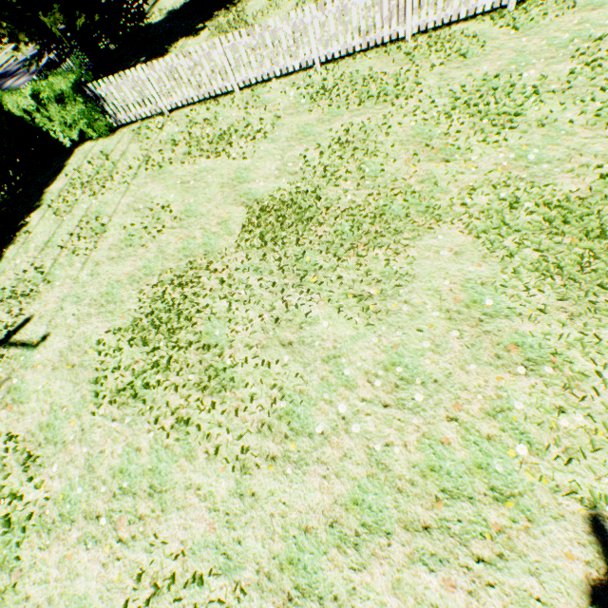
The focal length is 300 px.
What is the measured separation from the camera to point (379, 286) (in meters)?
4.59

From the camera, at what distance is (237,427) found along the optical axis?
404 centimetres

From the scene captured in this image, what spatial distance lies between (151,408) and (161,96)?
9635 millimetres

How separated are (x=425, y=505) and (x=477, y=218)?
4.01 metres

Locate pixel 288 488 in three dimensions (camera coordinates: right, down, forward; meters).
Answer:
(-0.18, 2.14, 3.53)

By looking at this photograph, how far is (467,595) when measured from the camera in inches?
107

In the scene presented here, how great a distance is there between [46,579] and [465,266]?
6749 mm

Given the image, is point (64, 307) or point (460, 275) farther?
point (64, 307)

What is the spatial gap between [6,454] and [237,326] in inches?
163

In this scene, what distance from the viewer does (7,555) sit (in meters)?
3.97

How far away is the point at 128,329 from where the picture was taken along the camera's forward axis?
543cm

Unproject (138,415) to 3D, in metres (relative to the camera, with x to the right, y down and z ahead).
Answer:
(-2.47, 1.66, 4.53)

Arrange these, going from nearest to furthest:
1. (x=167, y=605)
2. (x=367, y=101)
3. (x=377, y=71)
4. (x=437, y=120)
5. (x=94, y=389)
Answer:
(x=167, y=605) → (x=94, y=389) → (x=437, y=120) → (x=367, y=101) → (x=377, y=71)

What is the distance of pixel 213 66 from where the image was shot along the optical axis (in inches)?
345

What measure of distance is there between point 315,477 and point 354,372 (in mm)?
1317

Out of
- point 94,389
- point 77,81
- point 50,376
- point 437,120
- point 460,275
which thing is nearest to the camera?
point 460,275

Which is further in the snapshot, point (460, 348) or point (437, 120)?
point (437, 120)

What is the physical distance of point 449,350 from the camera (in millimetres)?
3850

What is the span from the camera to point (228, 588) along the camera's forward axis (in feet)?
10.5

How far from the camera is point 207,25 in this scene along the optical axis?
46.4 feet

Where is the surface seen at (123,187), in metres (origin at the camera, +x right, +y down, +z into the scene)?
(-4.85, -3.13, 8.19)

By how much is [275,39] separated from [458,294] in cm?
862

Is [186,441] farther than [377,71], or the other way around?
[377,71]
